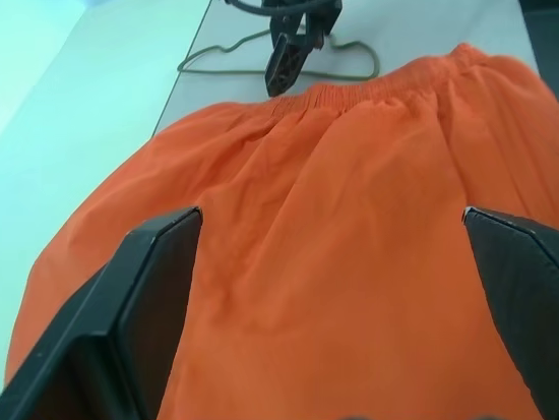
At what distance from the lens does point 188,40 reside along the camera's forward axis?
0.567m

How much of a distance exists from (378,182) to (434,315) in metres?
0.090

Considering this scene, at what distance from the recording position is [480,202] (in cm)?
22.1

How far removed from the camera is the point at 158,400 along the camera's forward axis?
0.076 metres

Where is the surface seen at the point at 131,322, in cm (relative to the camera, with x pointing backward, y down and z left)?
(-6.5, 1.8, 2.4)

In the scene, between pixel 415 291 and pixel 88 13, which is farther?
pixel 88 13

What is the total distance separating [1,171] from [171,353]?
69.2cm

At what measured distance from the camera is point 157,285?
0.074 meters

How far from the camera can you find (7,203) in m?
0.554

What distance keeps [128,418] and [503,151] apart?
0.778 feet

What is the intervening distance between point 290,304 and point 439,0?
31.4 cm

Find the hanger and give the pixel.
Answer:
(214, 57)

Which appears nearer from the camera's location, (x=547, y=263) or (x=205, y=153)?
(x=547, y=263)

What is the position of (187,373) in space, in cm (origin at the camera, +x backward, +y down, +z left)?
(-24.1, 9.7, 5.5)

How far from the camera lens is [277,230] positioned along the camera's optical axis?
0.270 metres

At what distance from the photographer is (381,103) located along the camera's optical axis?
0.965ft

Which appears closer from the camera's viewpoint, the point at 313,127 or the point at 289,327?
the point at 289,327

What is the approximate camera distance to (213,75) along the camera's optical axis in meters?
0.481
